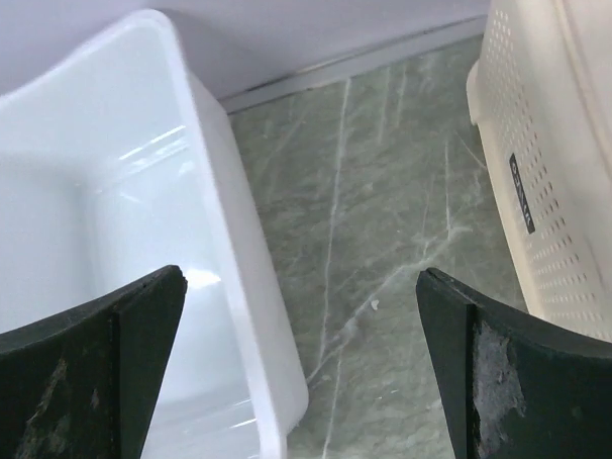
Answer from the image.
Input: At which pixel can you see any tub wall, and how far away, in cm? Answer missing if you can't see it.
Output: 218,240, 29.4 cm
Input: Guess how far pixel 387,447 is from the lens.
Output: 36.2 cm
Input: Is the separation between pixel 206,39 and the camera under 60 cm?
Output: yes
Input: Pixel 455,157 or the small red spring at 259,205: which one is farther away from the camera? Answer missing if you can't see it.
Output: missing
